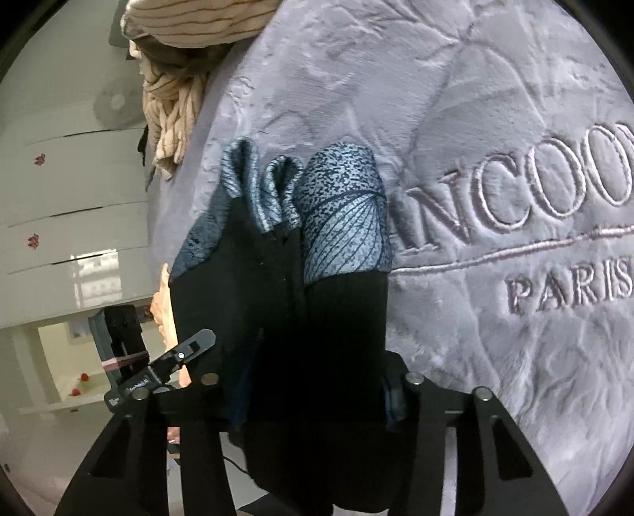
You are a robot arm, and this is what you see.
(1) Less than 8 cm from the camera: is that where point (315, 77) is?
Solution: nope
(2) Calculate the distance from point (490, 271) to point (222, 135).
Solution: about 25.2 cm
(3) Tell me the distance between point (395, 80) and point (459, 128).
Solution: about 3.6 cm
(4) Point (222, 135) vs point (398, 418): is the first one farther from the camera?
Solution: yep
